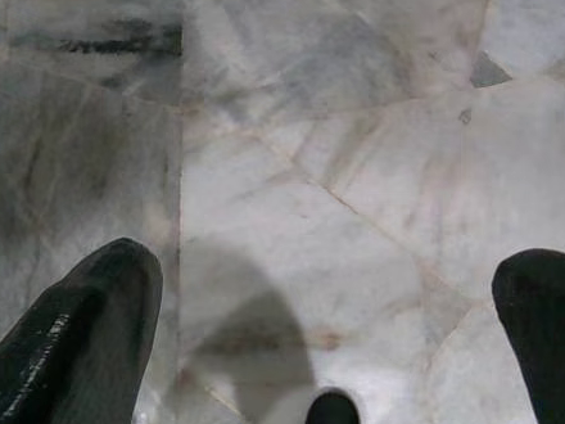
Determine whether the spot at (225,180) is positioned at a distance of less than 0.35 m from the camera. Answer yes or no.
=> No.
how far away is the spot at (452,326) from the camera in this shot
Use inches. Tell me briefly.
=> The spot at (452,326) lies at roughly 26.0 in from the camera.
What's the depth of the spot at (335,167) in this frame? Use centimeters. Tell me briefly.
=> Seen from the camera, the spot at (335,167) lies at a depth of 72.2 cm.
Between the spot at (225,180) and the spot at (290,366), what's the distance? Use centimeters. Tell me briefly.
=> The straight-line distance between the spot at (225,180) and the spot at (290,366) is 26.5 cm.
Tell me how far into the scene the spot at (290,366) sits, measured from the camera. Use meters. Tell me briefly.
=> The camera sees the spot at (290,366) at a depth of 0.661 m.
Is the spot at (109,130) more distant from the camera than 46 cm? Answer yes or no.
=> Yes.
